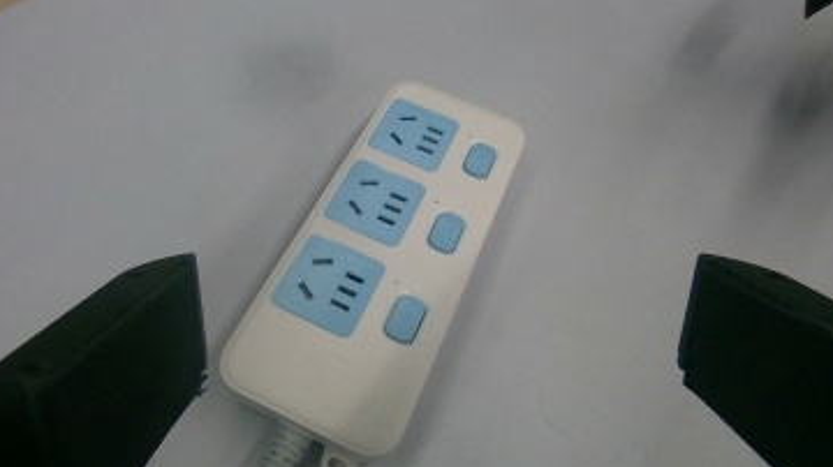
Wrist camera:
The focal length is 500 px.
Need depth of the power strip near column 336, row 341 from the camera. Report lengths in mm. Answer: 186 mm.
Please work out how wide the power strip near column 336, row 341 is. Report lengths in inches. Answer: 2.8 in.
